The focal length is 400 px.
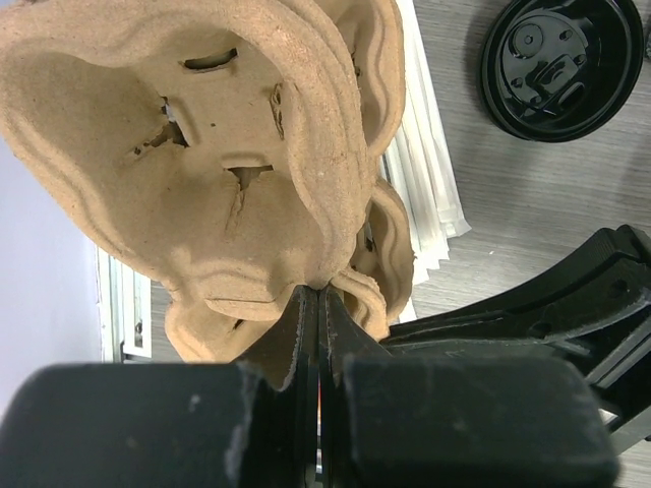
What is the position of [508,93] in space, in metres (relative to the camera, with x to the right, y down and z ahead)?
(0.114, -0.096, 0.248)

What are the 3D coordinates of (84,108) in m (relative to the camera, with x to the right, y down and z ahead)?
(-0.080, -0.046, 0.131)

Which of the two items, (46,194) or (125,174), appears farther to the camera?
(46,194)

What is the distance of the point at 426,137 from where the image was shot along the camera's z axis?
276 mm

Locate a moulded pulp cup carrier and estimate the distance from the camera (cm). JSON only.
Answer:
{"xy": [244, 153], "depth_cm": 17.7}

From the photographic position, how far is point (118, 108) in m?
0.14

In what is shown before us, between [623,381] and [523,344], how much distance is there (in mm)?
40

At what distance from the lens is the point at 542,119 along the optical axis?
251 mm

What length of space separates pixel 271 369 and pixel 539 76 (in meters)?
0.26

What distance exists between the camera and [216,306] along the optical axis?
0.17 meters

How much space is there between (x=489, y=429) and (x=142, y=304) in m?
0.39

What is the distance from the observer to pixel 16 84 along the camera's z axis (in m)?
0.12

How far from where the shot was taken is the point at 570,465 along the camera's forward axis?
29 mm

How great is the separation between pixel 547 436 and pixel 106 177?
0.492 feet

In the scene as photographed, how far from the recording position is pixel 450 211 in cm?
29.4

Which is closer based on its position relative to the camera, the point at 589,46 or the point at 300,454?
the point at 300,454

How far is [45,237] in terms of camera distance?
320 mm

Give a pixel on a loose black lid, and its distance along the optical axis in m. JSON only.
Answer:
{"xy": [554, 66], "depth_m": 0.243}

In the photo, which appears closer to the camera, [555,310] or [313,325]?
[313,325]
